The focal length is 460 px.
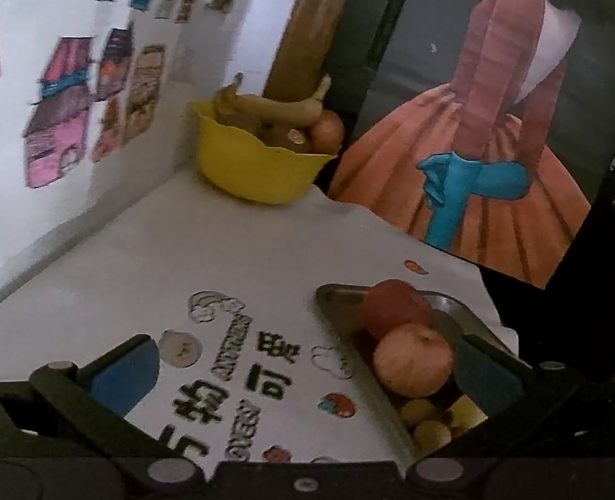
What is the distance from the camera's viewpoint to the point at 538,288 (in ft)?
3.446

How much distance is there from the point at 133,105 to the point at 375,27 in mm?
634

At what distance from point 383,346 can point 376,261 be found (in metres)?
0.255

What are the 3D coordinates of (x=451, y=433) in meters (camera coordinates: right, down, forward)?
(0.107, 0.137, 0.311)

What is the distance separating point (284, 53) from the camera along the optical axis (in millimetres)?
689

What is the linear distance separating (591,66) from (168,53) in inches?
35.44

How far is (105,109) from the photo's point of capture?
13.62 inches

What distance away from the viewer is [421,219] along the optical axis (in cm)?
101.2

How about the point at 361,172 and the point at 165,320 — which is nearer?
the point at 165,320

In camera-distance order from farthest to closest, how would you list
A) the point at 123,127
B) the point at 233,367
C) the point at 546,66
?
the point at 546,66
the point at 123,127
the point at 233,367

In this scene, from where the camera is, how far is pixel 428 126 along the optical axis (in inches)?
36.51

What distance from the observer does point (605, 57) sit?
80.9 cm

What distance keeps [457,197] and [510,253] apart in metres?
0.203

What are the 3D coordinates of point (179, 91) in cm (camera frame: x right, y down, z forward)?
(-15.9, -19.5, 52.8)

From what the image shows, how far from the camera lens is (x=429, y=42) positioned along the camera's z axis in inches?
33.68

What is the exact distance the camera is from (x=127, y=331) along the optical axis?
32.2 centimetres

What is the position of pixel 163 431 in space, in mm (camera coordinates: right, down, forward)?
(-88, 113, 257)

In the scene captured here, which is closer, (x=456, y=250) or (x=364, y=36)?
(x=364, y=36)

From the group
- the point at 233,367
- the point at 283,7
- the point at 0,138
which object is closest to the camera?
the point at 0,138

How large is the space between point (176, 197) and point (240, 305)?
8.47 inches

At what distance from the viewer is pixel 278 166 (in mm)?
572

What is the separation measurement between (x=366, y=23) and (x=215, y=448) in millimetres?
855
